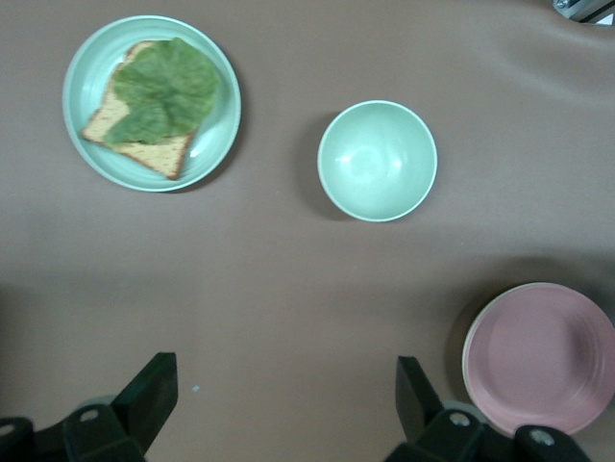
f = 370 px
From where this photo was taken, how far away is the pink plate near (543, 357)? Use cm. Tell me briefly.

Looks like 48.5 cm.

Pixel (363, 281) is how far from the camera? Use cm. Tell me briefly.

Approximately 48.1 cm.

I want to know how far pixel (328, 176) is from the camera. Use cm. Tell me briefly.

Roughly 43.2 cm.

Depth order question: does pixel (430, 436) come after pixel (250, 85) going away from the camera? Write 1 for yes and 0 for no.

0

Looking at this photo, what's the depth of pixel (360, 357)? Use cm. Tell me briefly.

Close to 48.8 cm.

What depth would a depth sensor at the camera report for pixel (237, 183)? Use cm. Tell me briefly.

Somewhere near 46.3 cm.

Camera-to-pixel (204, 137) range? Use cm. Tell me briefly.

Close to 45.2 cm.

